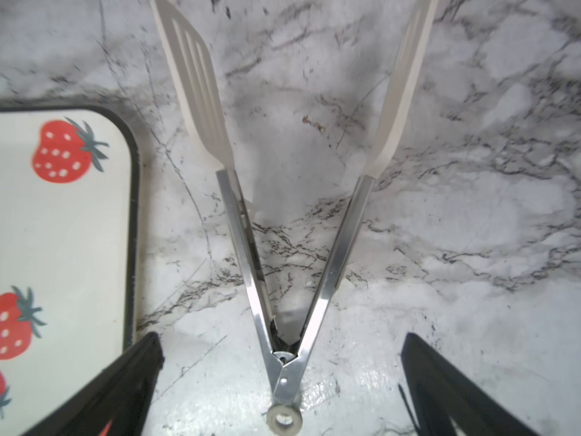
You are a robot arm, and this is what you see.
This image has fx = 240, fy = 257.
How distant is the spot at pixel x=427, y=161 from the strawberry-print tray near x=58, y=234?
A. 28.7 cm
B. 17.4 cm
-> A.
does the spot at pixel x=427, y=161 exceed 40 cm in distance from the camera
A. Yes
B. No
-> B.
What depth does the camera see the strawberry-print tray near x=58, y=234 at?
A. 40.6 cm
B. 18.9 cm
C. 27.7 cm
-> B.
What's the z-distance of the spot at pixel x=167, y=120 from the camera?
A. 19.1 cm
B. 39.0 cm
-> A.
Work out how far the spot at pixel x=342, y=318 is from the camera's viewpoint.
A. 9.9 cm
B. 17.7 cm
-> B.
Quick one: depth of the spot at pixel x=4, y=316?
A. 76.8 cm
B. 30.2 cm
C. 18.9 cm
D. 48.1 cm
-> C.
